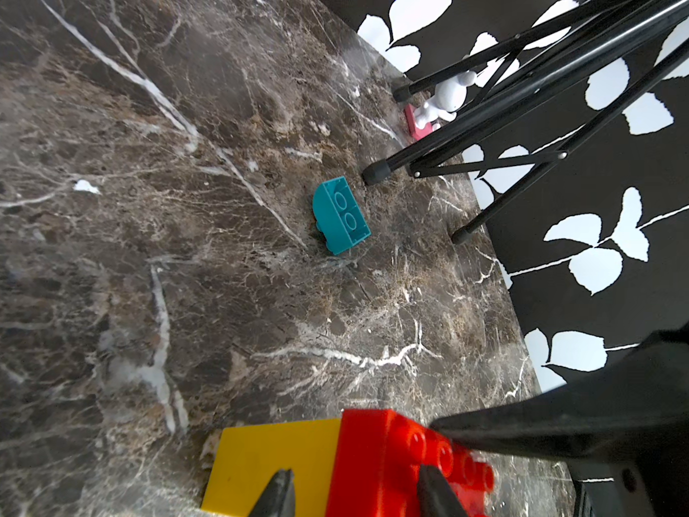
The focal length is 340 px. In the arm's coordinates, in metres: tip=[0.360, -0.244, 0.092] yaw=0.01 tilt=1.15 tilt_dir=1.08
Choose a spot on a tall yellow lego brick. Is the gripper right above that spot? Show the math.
Tall yellow lego brick: at (258, 451)
Spot straight below the gripper: (348, 481)
Error right in the image ~ 0.001 m
Error up in the image ~ 0.009 m
Image right, in the arm's axes = (cos(yaw), sin(yaw)) = (cos(0.01), sin(0.01)) = (1.000, 0.010)
Image up, in the arm's axes = (-sin(yaw), cos(yaw)) = (-0.010, 1.000)
Move = error right * image right + error up * image up = 0.001 * (1.000, 0.010) + 0.009 * (-0.010, 1.000) = (0.001, 0.009) m
New position = tip + move = (0.360, -0.244) + (0.001, 0.009) = (0.361, -0.235) m
Distance to move = sqrt(0.001**2 + 0.009**2) = 0.009 m
Lined up (within 0.02 m)? 0.009 < 0.02, so yes
